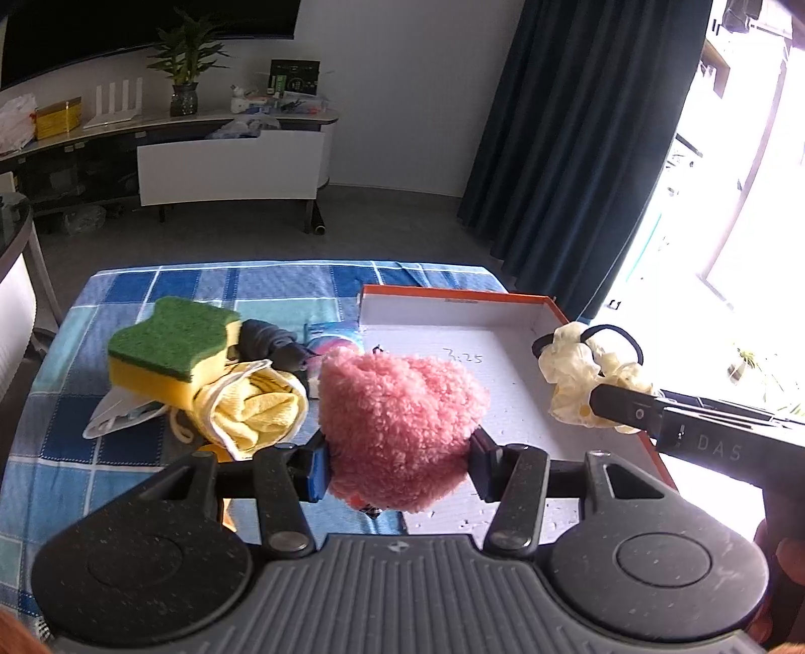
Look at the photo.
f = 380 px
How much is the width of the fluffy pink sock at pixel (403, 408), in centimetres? 4.9 cm.
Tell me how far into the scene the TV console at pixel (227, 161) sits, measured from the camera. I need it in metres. 0.936 m.
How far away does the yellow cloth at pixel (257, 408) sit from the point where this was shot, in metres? 0.240 m.
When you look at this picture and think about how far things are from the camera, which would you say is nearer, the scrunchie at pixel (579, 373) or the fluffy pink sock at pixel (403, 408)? The fluffy pink sock.
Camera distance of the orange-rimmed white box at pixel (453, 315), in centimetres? 40.0 cm.
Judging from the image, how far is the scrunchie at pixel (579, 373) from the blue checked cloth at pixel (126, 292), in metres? 0.452 m.
